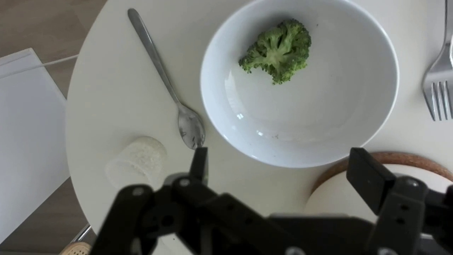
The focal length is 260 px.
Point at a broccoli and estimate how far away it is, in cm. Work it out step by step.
Location: (279, 51)
Edge pixels: (258, 35), (301, 69)
Span in the image = √((301 - 258)² + (69 - 35)²) = 55 px
True span ≈ 5.4 cm
Depth = focal length × true span / span in the image = 260 × 5.4 / 55 = 25.5 cm
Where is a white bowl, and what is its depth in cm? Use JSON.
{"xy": [328, 95], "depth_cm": 28.8}
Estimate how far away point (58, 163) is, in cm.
143.2
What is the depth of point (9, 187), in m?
1.192
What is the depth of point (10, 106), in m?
1.227
